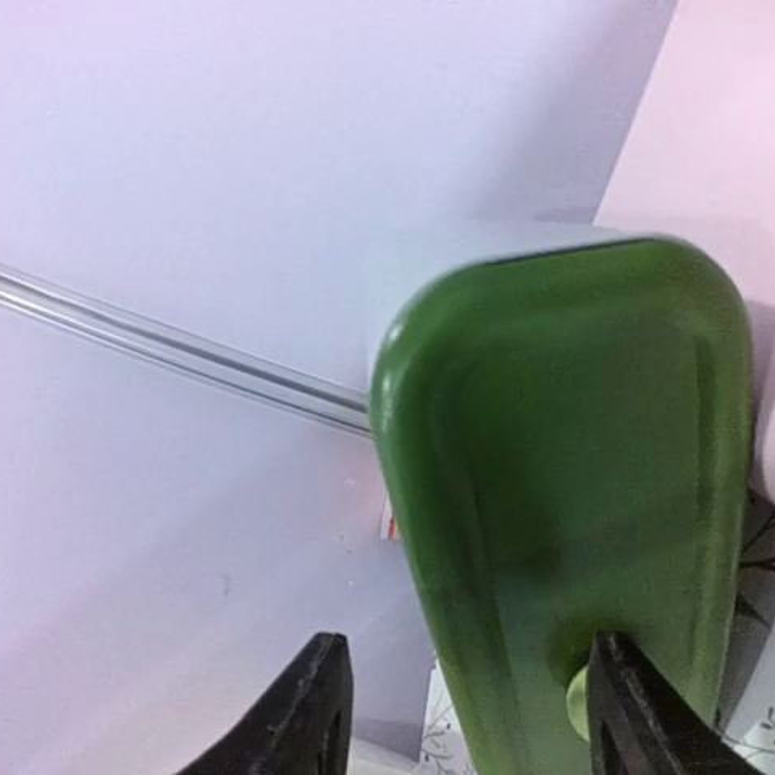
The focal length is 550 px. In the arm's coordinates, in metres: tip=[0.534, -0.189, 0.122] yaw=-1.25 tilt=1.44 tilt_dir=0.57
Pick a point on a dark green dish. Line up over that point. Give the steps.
Dark green dish: pixel (561, 394)
Where the gripper would land: (495, 662)
Error right in the image ≈ 0.042 m
Error up in the image ≈ 0.030 m
Image right, in the arm's axes = (cos(yaw), sin(yaw)) = (cos(-1.25), sin(-1.25)) = (0.315, -0.949)
Image up, in the arm's axes = (-sin(yaw), cos(yaw)) = (0.949, 0.315)
Move = error right × image right + error up × image up = 0.042 × (0.315, -0.949) + 0.030 × (0.949, 0.315) = (0.042, -0.030) m
Goal = tip + move = (0.534, -0.189) + (0.042, -0.030) = (0.576, -0.219) m
Distance to move = √(0.042² + (-0.030)²) = 0.052 m
Already lined up (within 0.02 m)? 0.052 ≥ 0.02, so no
